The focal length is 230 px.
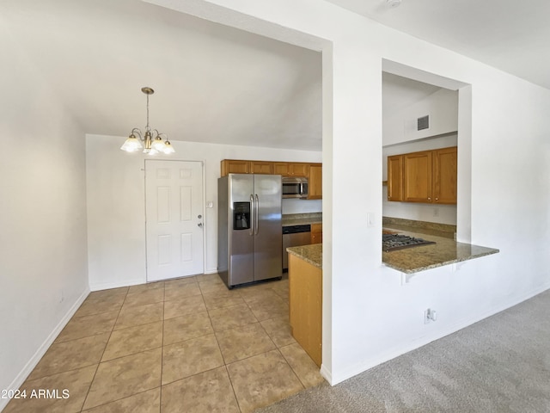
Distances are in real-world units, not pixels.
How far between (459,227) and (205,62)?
10.2 ft

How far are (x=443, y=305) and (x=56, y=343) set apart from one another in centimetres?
381

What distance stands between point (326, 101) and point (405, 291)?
1710 mm

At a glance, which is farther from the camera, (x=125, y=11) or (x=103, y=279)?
(x=103, y=279)

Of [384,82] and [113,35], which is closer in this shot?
[113,35]

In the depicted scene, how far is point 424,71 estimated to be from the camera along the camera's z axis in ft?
6.71

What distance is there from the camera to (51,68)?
213cm

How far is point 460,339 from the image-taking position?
2.23m

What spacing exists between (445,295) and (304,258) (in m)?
1.48

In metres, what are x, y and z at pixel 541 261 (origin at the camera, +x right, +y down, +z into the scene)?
(3.59, 0.74, 3.11)

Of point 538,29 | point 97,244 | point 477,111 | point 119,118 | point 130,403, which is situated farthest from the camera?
point 97,244

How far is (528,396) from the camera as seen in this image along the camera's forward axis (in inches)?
63.9

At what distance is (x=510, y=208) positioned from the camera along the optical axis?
2.71 metres

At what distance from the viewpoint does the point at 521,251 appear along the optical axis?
284 cm

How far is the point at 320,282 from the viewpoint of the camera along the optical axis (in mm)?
1896

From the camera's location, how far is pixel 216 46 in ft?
6.57

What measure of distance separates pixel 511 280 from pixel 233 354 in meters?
3.33

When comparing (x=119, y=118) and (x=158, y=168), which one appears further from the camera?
(x=158, y=168)

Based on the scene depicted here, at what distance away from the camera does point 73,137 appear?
3.01 metres

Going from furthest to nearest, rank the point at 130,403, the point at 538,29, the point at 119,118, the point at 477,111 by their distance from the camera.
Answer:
1. the point at 119,118
2. the point at 477,111
3. the point at 538,29
4. the point at 130,403

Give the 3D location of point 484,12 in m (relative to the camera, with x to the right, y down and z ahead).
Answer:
(1.57, -1.45, 1.73)

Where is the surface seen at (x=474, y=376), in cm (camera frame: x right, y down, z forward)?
(155, 132, 180)

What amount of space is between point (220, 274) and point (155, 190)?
1.82 meters
